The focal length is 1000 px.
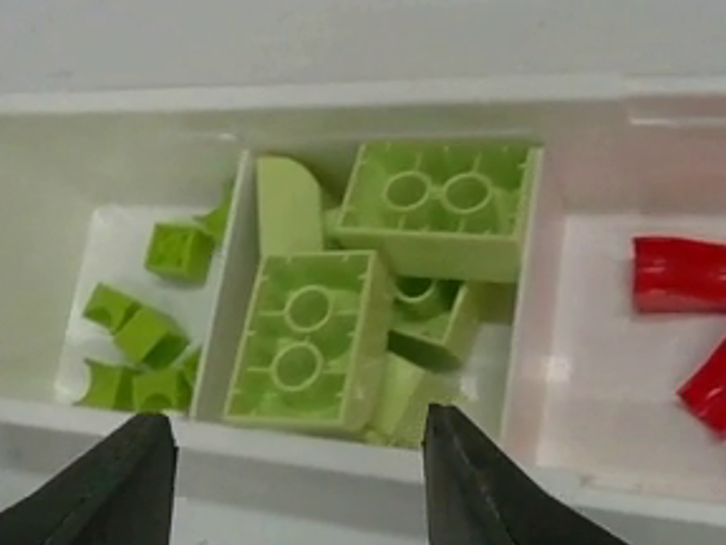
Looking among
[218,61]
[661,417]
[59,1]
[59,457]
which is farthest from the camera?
[59,1]

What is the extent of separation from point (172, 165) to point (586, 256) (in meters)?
0.13

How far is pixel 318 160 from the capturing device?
0.947ft

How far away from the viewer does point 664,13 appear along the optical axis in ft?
0.99

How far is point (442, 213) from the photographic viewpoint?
0.863ft

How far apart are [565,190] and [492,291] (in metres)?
0.04

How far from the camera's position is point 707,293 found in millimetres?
260

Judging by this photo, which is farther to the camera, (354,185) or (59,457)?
(59,457)

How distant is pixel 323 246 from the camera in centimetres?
27.7

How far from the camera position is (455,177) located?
0.26 meters

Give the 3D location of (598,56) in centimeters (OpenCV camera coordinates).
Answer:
(7.1, -6.5, 30.5)

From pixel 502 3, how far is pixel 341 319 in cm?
13.3

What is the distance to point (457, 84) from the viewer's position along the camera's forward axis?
0.818ft

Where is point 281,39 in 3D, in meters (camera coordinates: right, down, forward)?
(-0.029, -0.081, 0.350)

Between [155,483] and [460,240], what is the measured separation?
0.13m

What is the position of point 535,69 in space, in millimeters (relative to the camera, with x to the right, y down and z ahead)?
(53, -62, 311)

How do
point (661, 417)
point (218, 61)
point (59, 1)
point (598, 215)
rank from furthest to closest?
1. point (59, 1)
2. point (218, 61)
3. point (598, 215)
4. point (661, 417)

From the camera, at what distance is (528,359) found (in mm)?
257

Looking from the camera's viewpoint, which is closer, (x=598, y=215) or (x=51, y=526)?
(x=51, y=526)

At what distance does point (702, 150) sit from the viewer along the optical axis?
9.75 inches

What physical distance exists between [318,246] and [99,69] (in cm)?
15.0

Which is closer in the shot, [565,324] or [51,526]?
[51,526]

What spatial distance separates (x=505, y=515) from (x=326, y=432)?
0.14m
